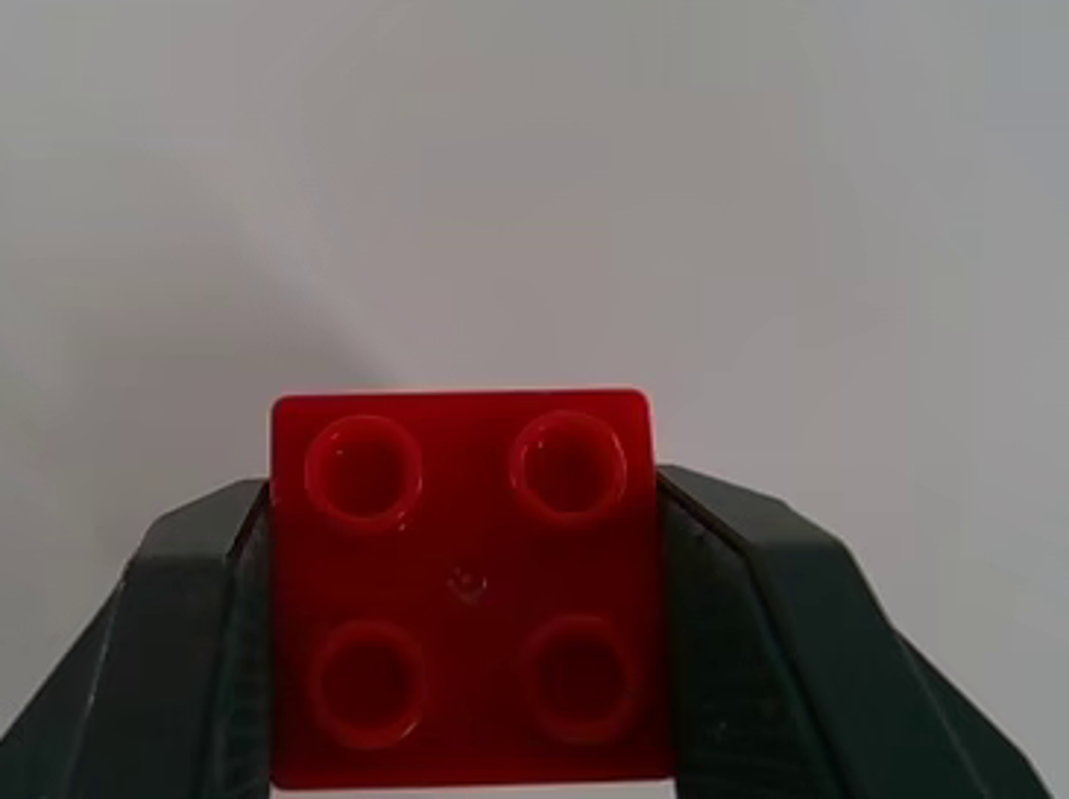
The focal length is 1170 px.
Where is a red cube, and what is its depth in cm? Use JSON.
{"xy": [464, 537], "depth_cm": 8.8}
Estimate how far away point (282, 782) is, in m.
0.085
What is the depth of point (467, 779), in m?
0.085
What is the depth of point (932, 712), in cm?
6.3
